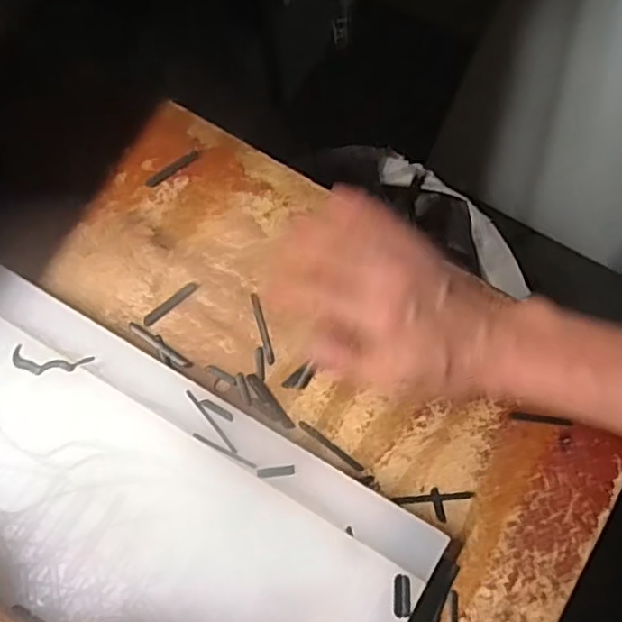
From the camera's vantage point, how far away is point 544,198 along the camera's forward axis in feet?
4.307

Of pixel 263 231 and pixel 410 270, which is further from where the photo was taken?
pixel 263 231

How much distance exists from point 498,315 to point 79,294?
27.5 centimetres

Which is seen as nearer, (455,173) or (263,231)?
(263,231)

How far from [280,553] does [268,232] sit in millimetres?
212

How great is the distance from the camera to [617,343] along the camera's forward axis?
1.076 feet

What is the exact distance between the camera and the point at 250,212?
43.5cm

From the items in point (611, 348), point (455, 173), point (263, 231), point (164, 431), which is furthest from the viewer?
point (455, 173)

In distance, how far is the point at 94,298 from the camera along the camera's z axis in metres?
0.420

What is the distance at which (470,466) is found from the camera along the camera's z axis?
0.392m

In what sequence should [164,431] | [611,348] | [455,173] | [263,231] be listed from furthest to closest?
[455,173] → [263,231] → [164,431] → [611,348]

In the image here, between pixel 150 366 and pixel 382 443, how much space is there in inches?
6.19

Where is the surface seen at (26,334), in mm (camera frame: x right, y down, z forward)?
(-175, 15, 383)

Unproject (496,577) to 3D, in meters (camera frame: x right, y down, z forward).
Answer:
(0.117, 0.168, 0.377)

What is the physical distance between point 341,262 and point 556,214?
3.602 ft

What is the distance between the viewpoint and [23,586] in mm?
341

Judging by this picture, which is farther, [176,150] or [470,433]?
[176,150]

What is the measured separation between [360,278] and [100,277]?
0.619 ft

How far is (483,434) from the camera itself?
0.396m

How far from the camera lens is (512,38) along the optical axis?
1200mm

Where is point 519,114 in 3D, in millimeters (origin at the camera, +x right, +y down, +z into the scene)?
(435, -408, 1264)

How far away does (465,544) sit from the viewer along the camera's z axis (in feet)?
1.256

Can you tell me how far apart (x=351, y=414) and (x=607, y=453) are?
0.171 metres
